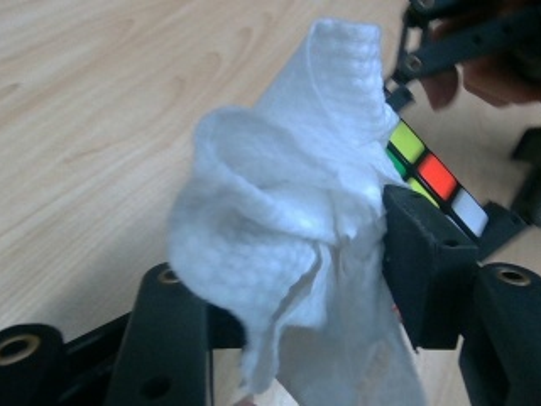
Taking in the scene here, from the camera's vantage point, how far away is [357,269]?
0.08 meters

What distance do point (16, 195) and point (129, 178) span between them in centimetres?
5.2

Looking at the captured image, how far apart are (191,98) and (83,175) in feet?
0.29

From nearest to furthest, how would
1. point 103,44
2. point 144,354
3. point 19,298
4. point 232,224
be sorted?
1. point 144,354
2. point 232,224
3. point 19,298
4. point 103,44

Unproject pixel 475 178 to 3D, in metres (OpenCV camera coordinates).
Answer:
(0.164, -0.020, 0.284)

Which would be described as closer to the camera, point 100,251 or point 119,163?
point 100,251

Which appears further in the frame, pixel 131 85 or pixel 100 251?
pixel 131 85

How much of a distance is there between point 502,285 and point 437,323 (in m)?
0.01

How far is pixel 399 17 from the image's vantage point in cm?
39.7

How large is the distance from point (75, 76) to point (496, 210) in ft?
0.80

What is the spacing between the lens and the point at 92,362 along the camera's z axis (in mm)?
64

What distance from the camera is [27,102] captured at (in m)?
0.21

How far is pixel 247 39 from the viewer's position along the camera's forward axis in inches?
11.82

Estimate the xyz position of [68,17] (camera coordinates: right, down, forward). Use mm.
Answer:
(-140, -128, 259)

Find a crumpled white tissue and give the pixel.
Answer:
(284, 195)

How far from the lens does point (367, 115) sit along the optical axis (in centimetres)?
9.7

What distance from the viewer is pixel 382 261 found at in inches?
3.49

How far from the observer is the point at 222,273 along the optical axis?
0.232 feet
